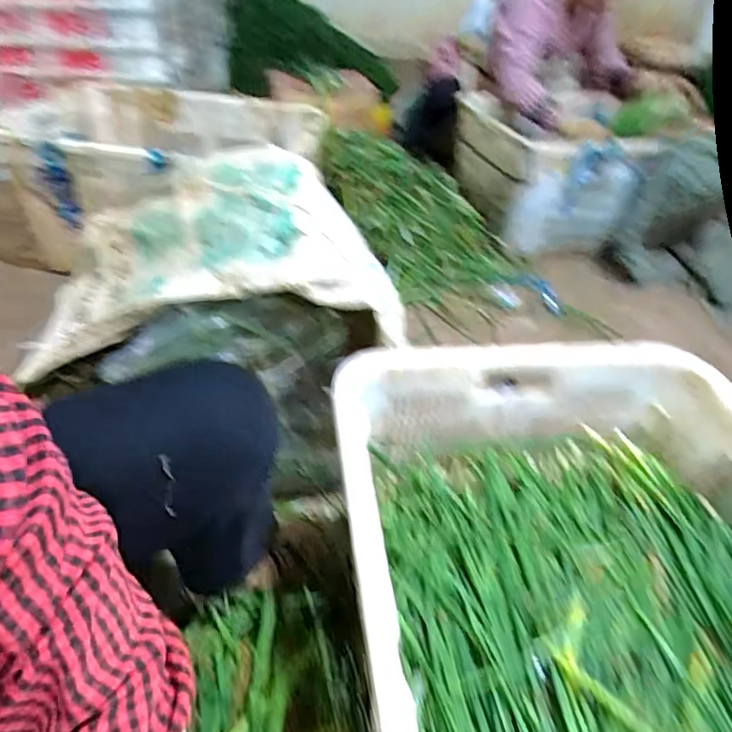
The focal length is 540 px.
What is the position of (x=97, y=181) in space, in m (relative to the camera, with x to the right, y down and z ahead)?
(-0.529, -0.363, 1.057)

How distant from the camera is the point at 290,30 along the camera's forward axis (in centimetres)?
167.7

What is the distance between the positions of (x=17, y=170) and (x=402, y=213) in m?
0.887

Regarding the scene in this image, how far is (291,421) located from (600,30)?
159.8cm

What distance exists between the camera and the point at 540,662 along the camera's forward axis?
1.727 ft

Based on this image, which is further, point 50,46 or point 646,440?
point 50,46

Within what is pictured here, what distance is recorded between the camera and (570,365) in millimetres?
670

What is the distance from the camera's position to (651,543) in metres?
0.600

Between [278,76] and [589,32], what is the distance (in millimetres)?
951

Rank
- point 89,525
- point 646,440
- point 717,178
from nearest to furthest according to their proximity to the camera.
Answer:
point 89,525, point 646,440, point 717,178

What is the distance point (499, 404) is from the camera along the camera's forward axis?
2.260ft

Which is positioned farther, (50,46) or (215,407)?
(50,46)

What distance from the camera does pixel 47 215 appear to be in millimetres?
1140

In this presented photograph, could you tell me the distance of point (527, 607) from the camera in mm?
564

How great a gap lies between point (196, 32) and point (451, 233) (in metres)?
0.813

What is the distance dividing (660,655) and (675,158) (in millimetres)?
1268

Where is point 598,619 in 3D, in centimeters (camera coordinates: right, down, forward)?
(23.5, 25.7, 54.8)

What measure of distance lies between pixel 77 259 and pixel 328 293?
85.1 centimetres

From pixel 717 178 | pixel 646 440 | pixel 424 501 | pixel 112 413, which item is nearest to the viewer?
pixel 112 413

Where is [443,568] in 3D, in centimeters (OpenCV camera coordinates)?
(8.6, 22.5, 59.8)

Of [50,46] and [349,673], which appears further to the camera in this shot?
[50,46]

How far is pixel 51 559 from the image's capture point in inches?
10.58

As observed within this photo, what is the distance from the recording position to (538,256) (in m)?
1.593
